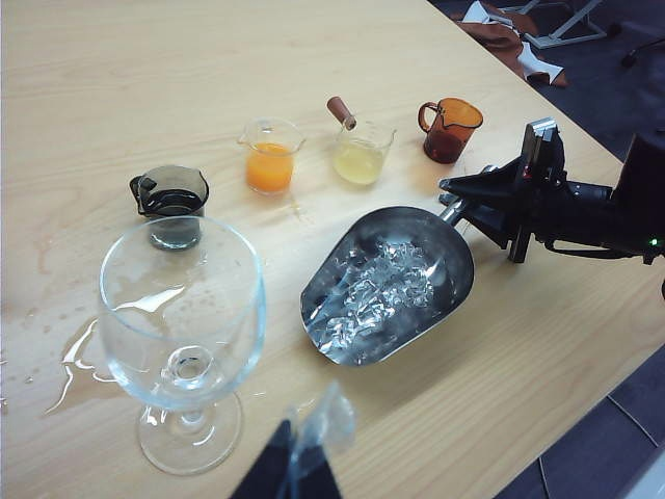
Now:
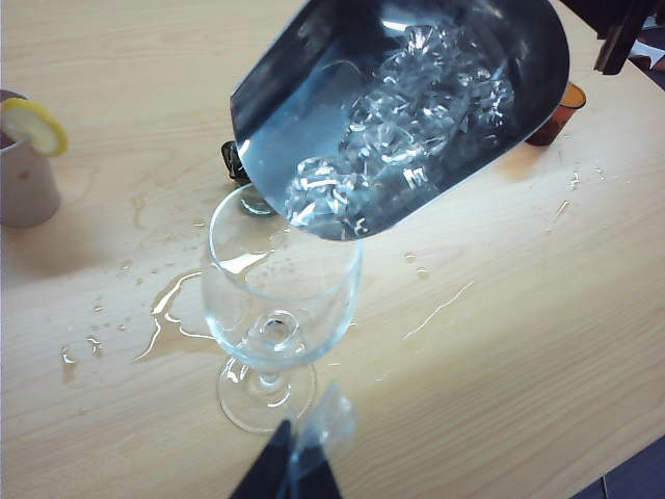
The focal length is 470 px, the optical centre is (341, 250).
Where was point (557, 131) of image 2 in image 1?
[459, 149]
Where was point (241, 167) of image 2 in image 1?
[152, 202]
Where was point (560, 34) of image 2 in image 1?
moved
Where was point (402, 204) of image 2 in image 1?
moved
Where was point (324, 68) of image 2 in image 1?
moved
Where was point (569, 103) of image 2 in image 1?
[469, 124]
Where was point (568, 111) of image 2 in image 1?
[468, 130]
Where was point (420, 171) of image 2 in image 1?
moved
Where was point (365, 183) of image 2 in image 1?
moved
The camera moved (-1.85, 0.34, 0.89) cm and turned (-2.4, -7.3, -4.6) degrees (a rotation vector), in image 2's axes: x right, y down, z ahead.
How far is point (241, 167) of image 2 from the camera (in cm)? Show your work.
Same point in image 1: (152, 202)
Lens distortion: small
With the camera's turn undone = (152, 202) rotated by (2.4, 7.3, 4.6) degrees = (223, 172)
Parallax in x = 223 - 241 = -18 px
Pixels from centre = 223 - 341 = -118 px
Depth = (focal length * move right - pixels from centre * move ahead) / parallax = (470 * (-1.85) - (-118) * 0.89) / (-18) = (-869.5 - (-105.02)) / (-18) = -764.48 / (-18) = 42.5 cm
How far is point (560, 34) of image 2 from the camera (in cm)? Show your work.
Same point in image 1: it moved, so can't triangulate
Estimated depth ≈ 21.5 cm
